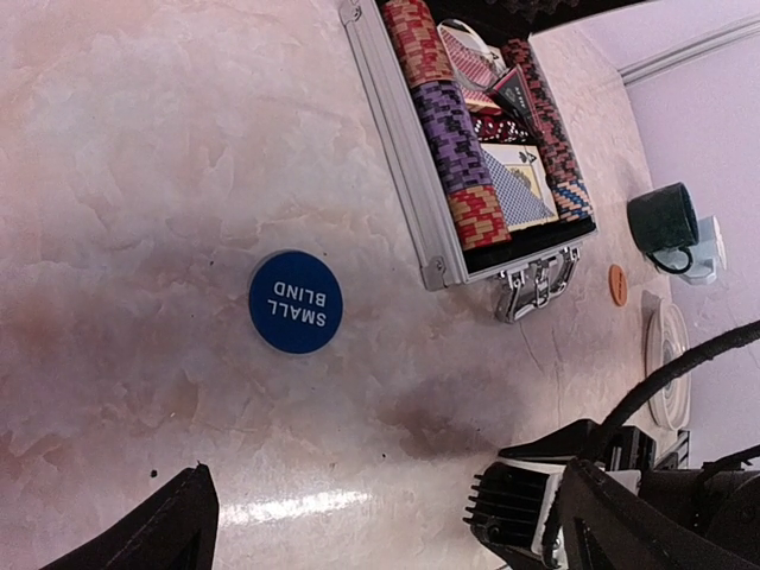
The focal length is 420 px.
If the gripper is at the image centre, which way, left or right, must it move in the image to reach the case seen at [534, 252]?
right

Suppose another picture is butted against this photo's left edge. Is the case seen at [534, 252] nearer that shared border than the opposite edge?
no

